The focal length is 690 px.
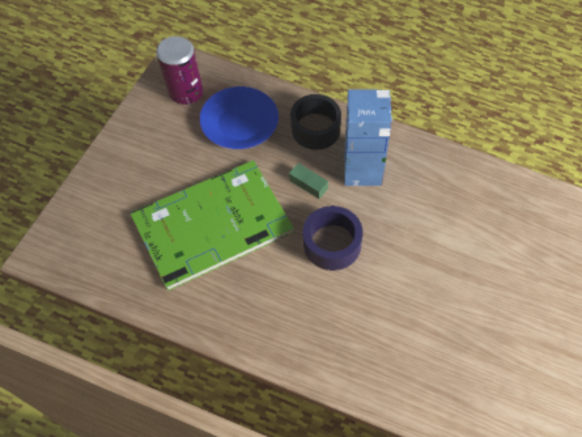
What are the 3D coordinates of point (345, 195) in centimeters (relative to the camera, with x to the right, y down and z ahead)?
(10.1, -4.2, 125.7)

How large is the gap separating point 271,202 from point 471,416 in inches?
19.84

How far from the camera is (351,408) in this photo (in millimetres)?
1069

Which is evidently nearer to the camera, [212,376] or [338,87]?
[212,376]

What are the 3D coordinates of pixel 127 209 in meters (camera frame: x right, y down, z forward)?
(-0.285, -0.014, 1.258)

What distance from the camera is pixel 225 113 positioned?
4.429 ft

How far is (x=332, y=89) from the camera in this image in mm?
2267

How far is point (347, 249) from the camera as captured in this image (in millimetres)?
1151

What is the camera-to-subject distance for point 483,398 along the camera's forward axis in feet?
3.496

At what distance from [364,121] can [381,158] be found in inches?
4.37

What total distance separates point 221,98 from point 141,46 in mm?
1133

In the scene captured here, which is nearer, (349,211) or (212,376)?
(349,211)

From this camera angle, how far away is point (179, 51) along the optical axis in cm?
127.1

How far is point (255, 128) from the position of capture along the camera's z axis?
1330 mm

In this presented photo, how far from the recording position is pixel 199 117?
135.2 cm

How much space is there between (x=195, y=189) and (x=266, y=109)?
0.216m

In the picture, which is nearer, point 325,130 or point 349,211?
point 349,211
